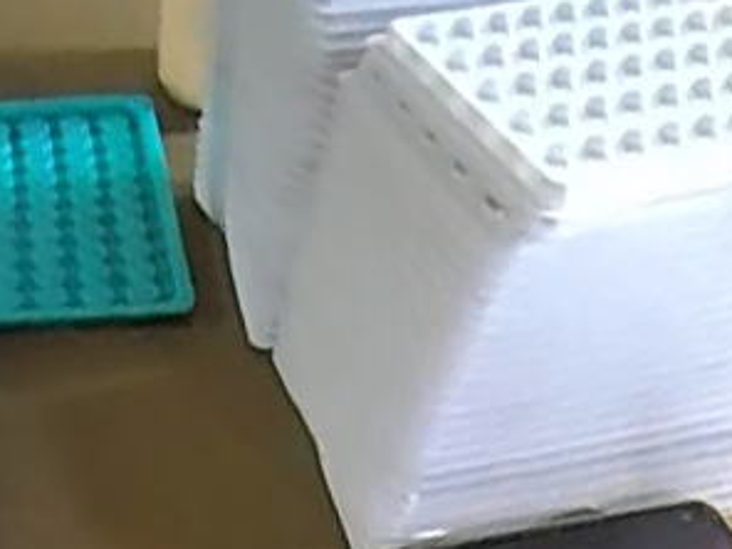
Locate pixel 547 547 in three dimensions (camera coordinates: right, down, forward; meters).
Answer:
(0.051, 0.078, 0.428)

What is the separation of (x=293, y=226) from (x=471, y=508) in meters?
0.101

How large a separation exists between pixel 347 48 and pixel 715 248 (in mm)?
113

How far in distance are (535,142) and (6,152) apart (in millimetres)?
239

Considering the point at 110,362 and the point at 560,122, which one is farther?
the point at 110,362

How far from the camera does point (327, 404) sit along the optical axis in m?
0.438

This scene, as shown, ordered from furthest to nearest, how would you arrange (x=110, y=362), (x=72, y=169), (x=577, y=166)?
(x=72, y=169), (x=110, y=362), (x=577, y=166)

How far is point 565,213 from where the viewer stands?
0.359 m

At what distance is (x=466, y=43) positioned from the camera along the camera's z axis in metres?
0.407

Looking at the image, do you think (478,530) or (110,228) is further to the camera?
(110,228)

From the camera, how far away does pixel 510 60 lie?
402 mm

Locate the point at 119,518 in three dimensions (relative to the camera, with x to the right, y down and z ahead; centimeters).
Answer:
(-7.1, 7.1, 42.0)

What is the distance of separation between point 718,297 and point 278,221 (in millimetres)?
135

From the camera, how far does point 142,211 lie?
521 millimetres

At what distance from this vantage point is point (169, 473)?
17.27 inches

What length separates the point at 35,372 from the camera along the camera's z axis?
463 millimetres

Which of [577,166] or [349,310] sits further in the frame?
[349,310]

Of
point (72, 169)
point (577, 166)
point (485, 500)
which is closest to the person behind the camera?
point (577, 166)

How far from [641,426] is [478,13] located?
125 millimetres

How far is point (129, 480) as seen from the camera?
43.4 cm

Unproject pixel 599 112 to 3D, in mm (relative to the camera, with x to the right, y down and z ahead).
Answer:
(60, -42, 390)

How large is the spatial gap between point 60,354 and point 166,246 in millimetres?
61

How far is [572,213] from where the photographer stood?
361 millimetres
